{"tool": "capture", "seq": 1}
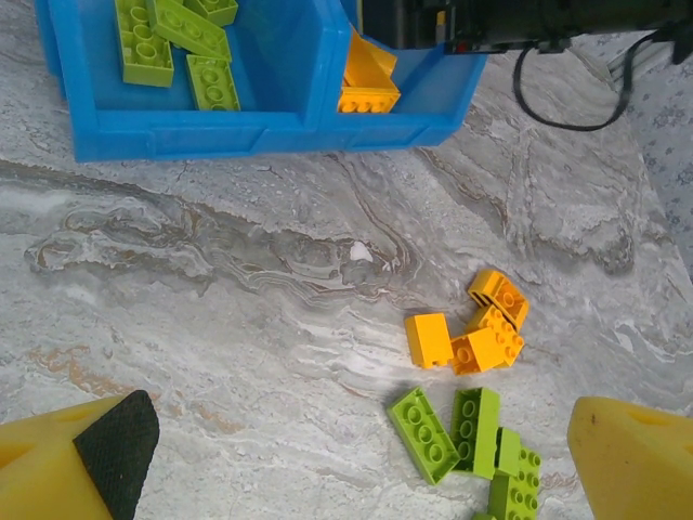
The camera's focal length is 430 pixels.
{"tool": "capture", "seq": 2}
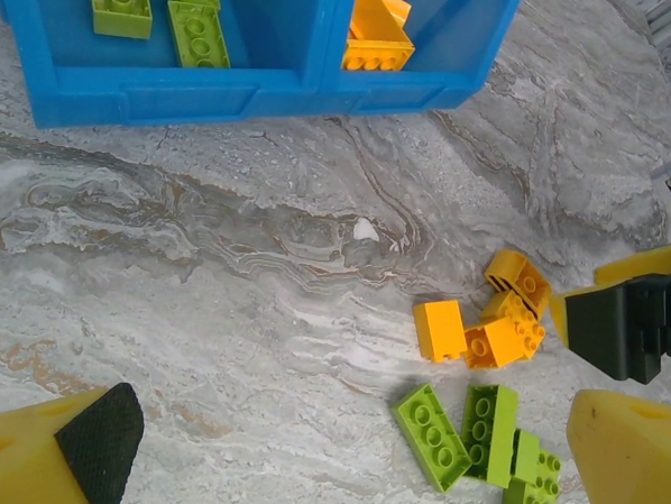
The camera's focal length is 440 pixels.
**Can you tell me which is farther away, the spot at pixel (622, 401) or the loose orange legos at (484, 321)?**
loose orange legos at (484, 321)

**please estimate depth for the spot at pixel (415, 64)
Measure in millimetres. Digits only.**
386

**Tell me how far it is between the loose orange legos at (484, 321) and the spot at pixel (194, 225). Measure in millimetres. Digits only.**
229

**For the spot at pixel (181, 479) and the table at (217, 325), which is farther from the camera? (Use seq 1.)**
table at (217, 325)

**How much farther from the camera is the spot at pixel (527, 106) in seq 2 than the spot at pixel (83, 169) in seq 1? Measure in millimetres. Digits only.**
199

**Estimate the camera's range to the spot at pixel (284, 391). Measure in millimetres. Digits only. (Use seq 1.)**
288

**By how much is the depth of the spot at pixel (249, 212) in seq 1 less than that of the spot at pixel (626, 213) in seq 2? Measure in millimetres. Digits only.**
182

